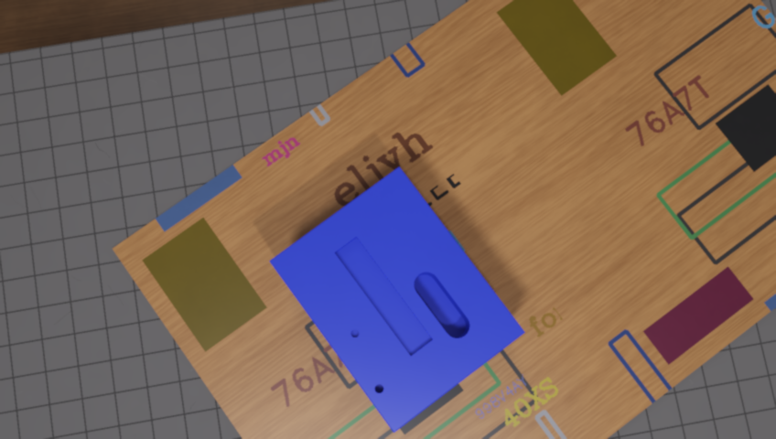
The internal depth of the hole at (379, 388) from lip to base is 0.4 in.
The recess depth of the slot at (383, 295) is 0.2 in.
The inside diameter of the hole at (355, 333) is 0.2 in.
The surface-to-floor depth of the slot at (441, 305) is 0.8 in.
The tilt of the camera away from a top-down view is 8°.
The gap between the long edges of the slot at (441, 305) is 0.6 in.
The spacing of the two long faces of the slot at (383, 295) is 0.6 in.
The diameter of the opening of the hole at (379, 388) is 0.2 in.
